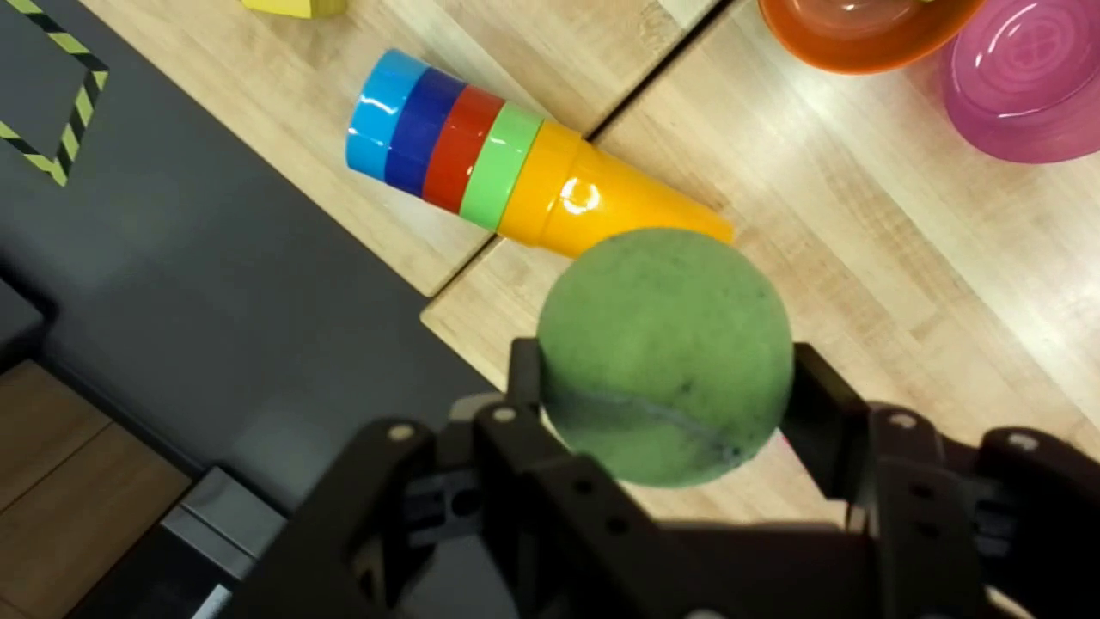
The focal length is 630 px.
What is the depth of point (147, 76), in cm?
167.0
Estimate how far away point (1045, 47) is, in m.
0.373
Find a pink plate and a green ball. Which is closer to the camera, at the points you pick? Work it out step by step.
Pink plate: pixel (1021, 57), depth: about 37.8 cm
Green ball: pixel (666, 346), depth: about 14.2 cm
Depths: 14.2 < 37.8
Closer to the camera: green ball
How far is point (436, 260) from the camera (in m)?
0.548
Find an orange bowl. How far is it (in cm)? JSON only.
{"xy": [857, 37], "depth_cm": 37.6}
